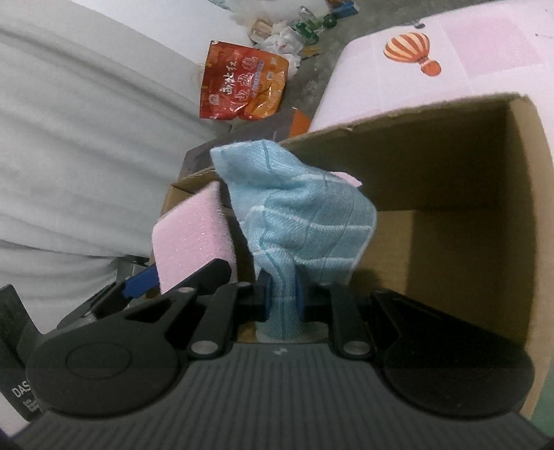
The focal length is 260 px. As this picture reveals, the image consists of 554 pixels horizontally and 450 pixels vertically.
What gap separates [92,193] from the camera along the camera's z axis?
36.66 inches

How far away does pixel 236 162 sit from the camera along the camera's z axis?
0.441 feet

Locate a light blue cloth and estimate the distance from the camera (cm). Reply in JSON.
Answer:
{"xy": [301, 214], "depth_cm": 13.3}

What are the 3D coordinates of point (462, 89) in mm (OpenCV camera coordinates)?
(171, -118, 178)

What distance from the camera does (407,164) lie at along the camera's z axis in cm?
13.0

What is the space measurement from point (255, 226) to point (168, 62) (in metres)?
1.288

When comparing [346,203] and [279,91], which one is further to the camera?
[279,91]

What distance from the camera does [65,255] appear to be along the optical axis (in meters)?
0.876

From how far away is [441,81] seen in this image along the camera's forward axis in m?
0.196

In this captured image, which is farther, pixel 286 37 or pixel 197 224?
pixel 286 37

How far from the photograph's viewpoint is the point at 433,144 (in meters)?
0.106

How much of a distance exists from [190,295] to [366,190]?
137 millimetres

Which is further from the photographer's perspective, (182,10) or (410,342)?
(182,10)

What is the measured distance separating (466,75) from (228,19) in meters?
1.562

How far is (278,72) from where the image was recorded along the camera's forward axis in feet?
3.888

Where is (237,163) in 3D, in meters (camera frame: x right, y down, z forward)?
(-0.023, -0.027, 0.135)

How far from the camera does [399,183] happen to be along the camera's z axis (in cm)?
15.3

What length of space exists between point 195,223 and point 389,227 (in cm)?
15.6
